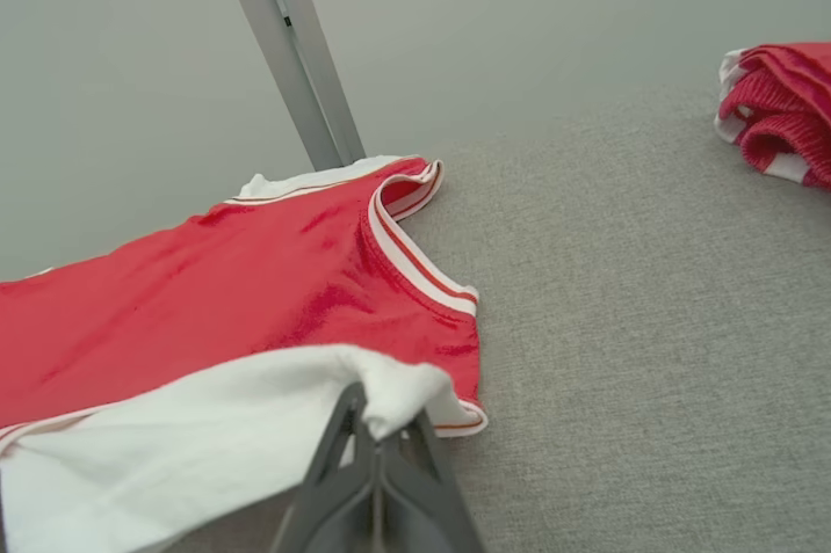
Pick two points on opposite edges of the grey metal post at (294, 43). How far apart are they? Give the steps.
Real span ≈ 7.6 cm
Edges: (264, 56), (322, 32)
Apparent span = √((322 - 264)² + (56 - 32)²) = 63 px
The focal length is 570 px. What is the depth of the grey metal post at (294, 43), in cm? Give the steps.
Depth = focal length × real span / apparent span = 570 × 7.6 / 63 = 68.8 cm
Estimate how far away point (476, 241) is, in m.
0.310
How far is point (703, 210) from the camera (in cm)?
27.0
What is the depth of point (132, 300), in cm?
38.7
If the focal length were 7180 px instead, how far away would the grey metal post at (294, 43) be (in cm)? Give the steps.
Depth = focal length × real span / apparent span = 7180 × 7.6 / 63 = 866.2 cm
